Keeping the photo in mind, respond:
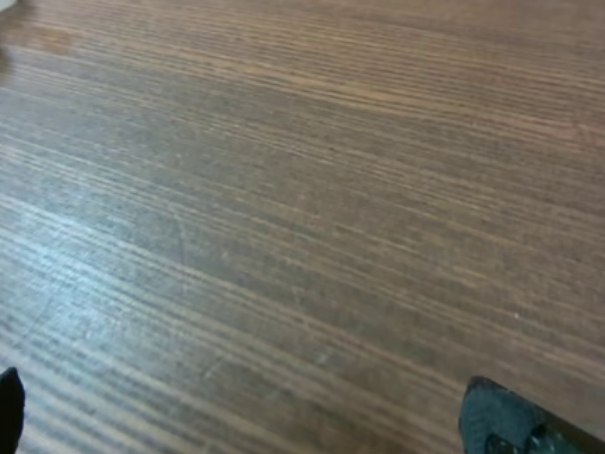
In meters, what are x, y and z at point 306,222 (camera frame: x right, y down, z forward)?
(0.001, -0.001, 0.151)

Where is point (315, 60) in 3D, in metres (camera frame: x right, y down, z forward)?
(0.005, -0.070, 0.192)

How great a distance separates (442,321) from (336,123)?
8.1 centimetres

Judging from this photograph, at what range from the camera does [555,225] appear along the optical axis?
0.487 feet

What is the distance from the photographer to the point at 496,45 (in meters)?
0.19

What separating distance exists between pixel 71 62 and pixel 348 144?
0.14m

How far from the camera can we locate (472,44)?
19.4 centimetres

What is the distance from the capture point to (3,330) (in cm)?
13.2

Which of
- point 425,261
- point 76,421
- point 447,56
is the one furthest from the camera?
point 447,56

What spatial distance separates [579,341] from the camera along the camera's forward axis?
0.426ft

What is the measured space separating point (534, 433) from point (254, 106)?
142 mm

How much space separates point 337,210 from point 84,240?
0.09 m

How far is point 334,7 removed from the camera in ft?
0.69

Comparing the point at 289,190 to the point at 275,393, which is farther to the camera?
the point at 289,190

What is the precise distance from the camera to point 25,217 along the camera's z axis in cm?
15.5

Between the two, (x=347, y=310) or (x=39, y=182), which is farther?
(x=39, y=182)

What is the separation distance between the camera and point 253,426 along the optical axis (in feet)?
0.39

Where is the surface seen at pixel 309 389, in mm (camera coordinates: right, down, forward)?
(2, 44, 123)

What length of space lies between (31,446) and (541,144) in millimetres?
186

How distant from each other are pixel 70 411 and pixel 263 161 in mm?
102

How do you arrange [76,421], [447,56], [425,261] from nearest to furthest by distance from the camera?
[76,421], [425,261], [447,56]

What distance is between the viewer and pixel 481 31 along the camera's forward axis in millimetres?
198

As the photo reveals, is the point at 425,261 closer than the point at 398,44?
Yes
